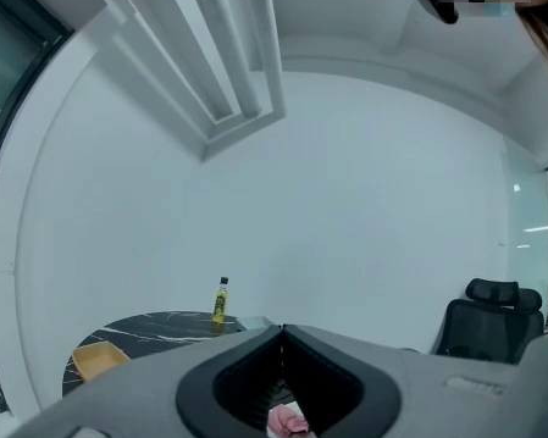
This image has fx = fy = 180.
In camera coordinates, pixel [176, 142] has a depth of 102.3 cm.
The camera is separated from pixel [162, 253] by 102.7 cm.
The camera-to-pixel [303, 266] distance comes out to 104.0 cm.
